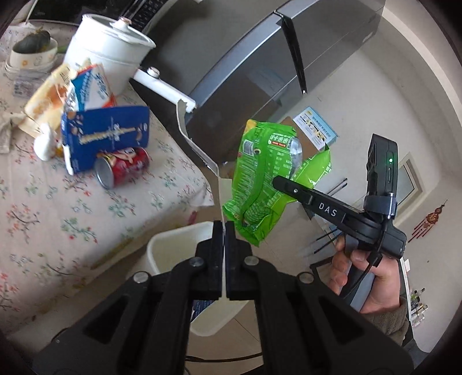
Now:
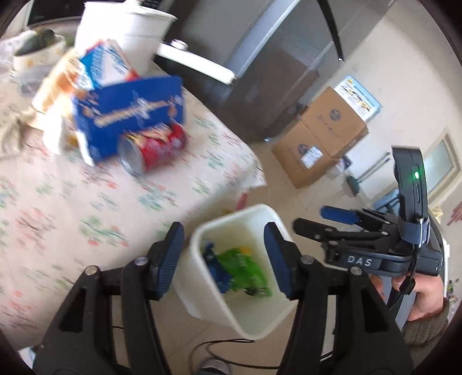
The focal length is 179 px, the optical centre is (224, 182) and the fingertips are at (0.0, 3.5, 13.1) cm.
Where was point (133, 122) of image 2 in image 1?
[108, 143]
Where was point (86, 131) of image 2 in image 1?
[70, 145]
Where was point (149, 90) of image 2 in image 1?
[124, 117]
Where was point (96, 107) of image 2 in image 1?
[80, 127]
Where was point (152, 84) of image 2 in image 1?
[126, 111]
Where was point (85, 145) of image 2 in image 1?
[68, 157]
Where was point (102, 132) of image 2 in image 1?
[83, 148]
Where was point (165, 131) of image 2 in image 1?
[131, 154]
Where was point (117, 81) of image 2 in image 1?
[99, 106]
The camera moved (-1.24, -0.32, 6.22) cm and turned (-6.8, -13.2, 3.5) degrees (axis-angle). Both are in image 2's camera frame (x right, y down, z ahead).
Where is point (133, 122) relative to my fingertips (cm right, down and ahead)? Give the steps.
In image 1: (108, 143)
Lens distortion: too large to triangulate
Estimated depth ~ 21.2 cm
Right of the camera ~ -12.3 cm
Down from the camera ~ -8.2 cm
From the fingertips = (right, down, depth) - fingertips = (-12.3, -8.2, 21.2) - (0.0, 3.5, 13.1) = (-12.3, -11.7, 8.1) cm
Between the fingers? no
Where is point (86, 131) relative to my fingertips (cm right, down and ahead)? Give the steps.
In image 1: (70, 145)
Lens distortion: too large to triangulate
Estimated depth ~ 16.2 cm
Right of the camera ~ -16.7 cm
Down from the camera ~ -6.2 cm
From the fingertips = (right, down, depth) - fingertips = (-16.7, -6.2, 16.2) - (0.0, 3.5, 13.1) = (-16.7, -9.7, 3.1) cm
Between the fingers? no
